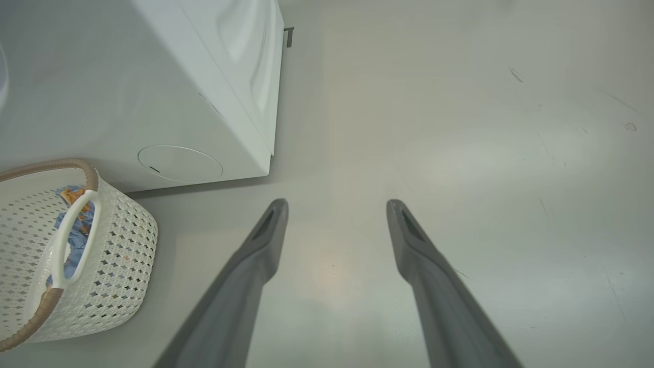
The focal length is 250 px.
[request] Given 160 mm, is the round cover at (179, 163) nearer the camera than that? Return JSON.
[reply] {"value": false}
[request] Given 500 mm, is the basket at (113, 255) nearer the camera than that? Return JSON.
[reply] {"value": true}
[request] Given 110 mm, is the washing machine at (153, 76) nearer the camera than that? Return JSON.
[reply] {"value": false}
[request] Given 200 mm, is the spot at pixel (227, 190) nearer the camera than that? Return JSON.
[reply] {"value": false}
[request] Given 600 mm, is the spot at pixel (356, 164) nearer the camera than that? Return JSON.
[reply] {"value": true}
